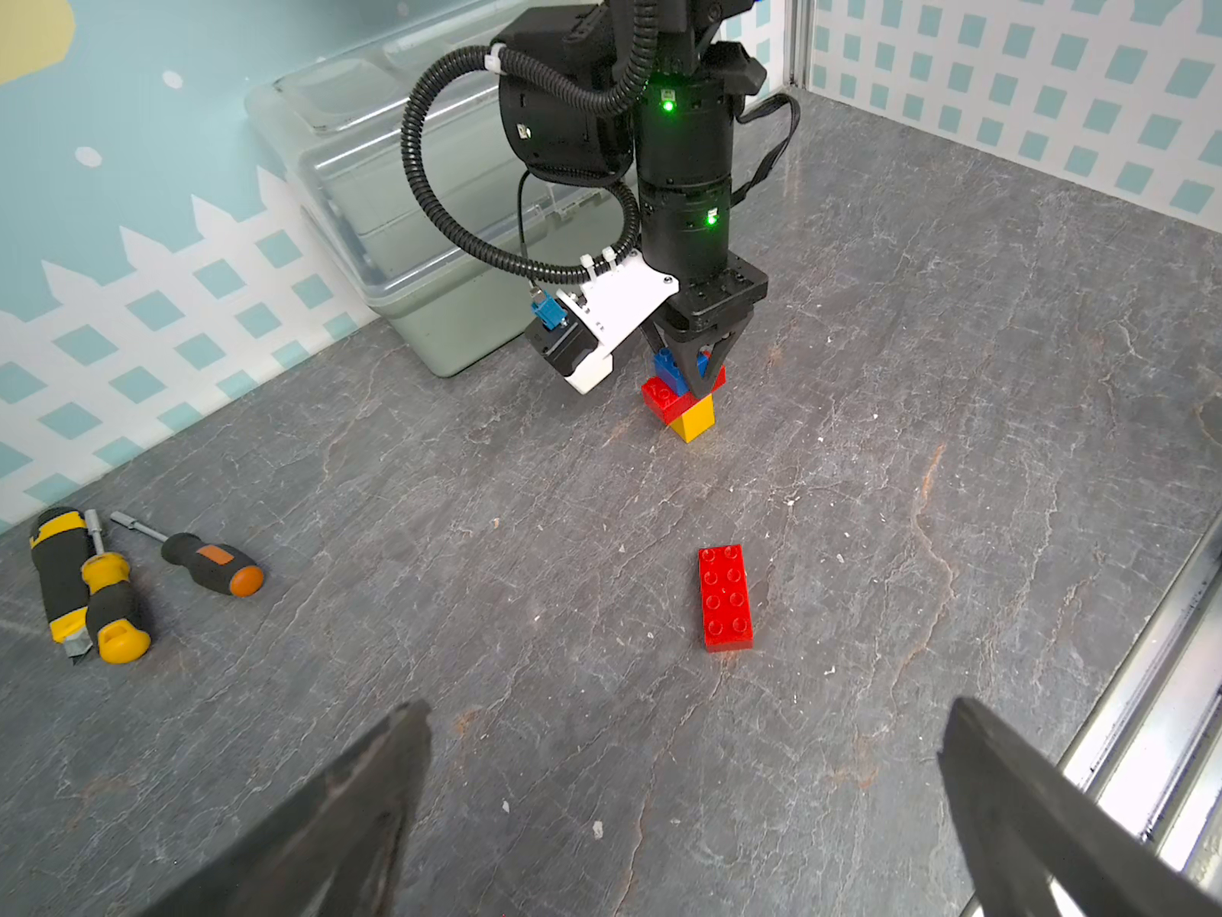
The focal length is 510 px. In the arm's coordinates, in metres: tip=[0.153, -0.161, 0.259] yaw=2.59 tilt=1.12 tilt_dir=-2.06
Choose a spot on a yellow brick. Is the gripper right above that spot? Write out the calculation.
Yellow brick: at (694, 422)
Spot straight below the gripper: (741, 820)
Offset right in the picture ≈ -0.019 m
Offset up in the picture ≈ 0.258 m
Picture right, in the arm's axes = (cos(yaw), sin(yaw)) = (cos(2.59), sin(2.59)) = (-0.852, 0.524)
Picture up, in the arm's axes = (-sin(yaw), cos(yaw)) = (-0.524, -0.852)
Move = offset right * picture right + offset up * picture up = -0.019 * (-0.852, 0.524) + 0.258 * (-0.524, -0.852) = (-0.119, -0.230) m
Target = tip + move = (0.153, -0.161) + (-0.119, -0.230) = (0.034, -0.391) m
Distance to move = sqrt((-0.119)^2 + (-0.230)^2) = 0.259 m
Lined up (within 0.02 m)? 0.259 >= 0.02, so no
